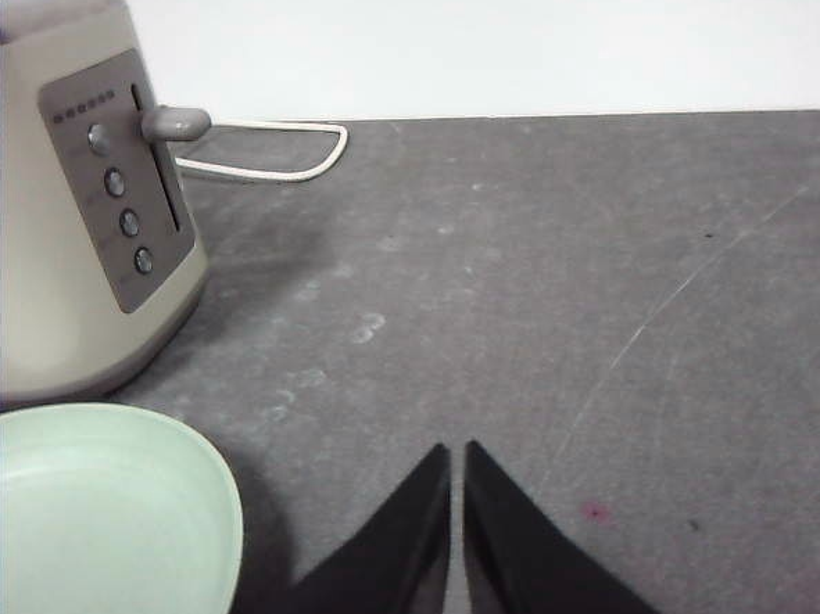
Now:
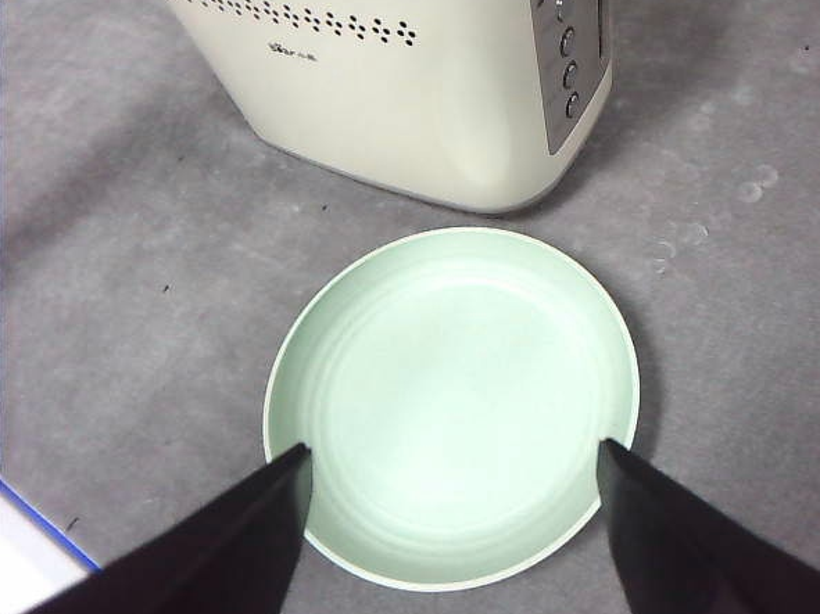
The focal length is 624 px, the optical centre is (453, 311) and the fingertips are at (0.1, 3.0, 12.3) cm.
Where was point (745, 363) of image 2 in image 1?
[383, 480]
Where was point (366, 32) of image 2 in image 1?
out of view
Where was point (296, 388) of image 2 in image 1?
out of view
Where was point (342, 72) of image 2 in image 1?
out of view
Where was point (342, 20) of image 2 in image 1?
out of view
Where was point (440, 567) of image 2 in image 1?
out of view
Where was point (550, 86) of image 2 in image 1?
[99, 225]
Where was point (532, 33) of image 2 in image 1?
[53, 151]
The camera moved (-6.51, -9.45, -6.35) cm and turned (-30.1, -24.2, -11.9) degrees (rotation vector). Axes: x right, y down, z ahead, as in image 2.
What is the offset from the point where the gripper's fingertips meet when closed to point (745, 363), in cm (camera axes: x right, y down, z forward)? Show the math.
Match in image 1: (383, 480)
Lens distortion: small
Without the rotation = (383, 480) rotated by (30.1, 24.2, 11.9) degrees = (659, 152)
Parallax in y = 152 - 363 = -211 px
Pixels from centre = 152 - 311 = -159 px
Depth = (focal length * move down - pixels from centre * move ahead) / parallax = (624 * (-9.45) - (-159) * (-6.35)) / (-211) = (-5896.8 - 1009.65) / (-211) = -6906.45 / (-211) = 32.7 cm
Right of the camera = (x - centre x) * depth / focal length = (745 - 453) * 32.7 / 624 = 15.3 cm
Down from the camera = (y - centre y) * depth / focal length = (363 - 311) * 32.7 / 624 = 2.7 cm
From the fingertips = (right, down, depth) - fingertips = (15.3, 2.7, 32.7) - (0.1, 3.0, 12.3) = (15.2, -0.3, 20.4) cm
Would closing now pinch that exact spot? no
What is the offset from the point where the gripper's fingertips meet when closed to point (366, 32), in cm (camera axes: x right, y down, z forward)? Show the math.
Match in image 1: out of view, so can't triangulate
Depth by eye ~ 29.3 cm
Right of the camera = (x - centre x) * depth / focal length = (366 - 453) * 29.3 / 624 = -4.1 cm
Down from the camera = (y - centre y) * depth / focal length = (32 - 311) * 29.3 / 624 = -13.1 cm
From the fingertips = (right, down, depth) - fingertips = (-4.1, -13.1, 29.3) - (0.1, 3.0, 12.3) = (-4.2, -16.1, 17.0) cm
Would closing now pinch that exact spot? no
